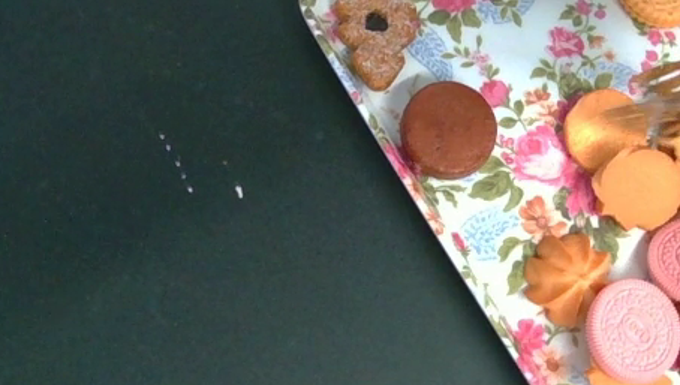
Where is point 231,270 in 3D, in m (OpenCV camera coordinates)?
(-0.044, 0.032, 0.290)

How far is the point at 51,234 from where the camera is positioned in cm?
28.8

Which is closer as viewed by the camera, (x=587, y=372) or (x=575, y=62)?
(x=587, y=372)

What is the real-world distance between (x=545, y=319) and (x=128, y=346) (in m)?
0.178

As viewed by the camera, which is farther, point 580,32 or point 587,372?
point 580,32

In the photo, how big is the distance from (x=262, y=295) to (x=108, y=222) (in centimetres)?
7.1

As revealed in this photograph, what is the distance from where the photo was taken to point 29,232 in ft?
0.943

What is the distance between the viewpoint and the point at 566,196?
0.302 meters

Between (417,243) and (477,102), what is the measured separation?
70 mm

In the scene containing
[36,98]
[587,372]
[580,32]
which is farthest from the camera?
[580,32]

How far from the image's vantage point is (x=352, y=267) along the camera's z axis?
29.3cm

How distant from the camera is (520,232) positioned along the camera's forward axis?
0.298 meters

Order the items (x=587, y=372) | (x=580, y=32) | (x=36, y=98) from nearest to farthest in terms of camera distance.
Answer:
(x=587, y=372) < (x=36, y=98) < (x=580, y=32)

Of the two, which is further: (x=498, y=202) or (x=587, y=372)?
(x=498, y=202)

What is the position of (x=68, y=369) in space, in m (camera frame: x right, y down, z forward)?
(-0.105, 0.069, 0.279)

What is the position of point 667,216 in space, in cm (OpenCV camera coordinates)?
(15.4, 1.2, 28.9)

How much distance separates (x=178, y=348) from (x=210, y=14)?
0.487ft

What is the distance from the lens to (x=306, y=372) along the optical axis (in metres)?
0.284

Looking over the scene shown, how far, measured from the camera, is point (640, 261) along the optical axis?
298 millimetres

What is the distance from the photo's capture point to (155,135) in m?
0.298

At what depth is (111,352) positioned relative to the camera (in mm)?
281

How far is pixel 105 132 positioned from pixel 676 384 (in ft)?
0.922

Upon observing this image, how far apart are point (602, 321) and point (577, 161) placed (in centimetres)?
7.5
